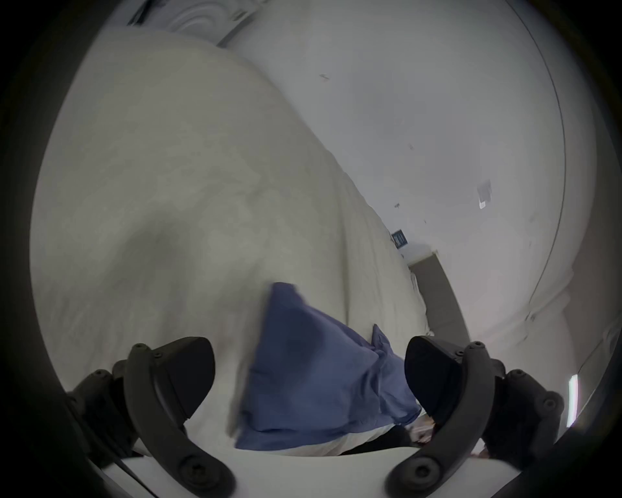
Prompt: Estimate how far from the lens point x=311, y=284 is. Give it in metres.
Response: roughly 0.23 metres

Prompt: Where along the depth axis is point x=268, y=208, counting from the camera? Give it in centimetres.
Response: roughly 23 centimetres

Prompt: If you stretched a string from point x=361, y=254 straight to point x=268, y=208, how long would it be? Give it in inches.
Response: roughly 12 inches

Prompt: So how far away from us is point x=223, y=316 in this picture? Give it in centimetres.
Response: roughly 12 centimetres

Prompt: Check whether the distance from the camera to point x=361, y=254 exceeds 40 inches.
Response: nope

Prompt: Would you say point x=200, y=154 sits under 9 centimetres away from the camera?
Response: nope

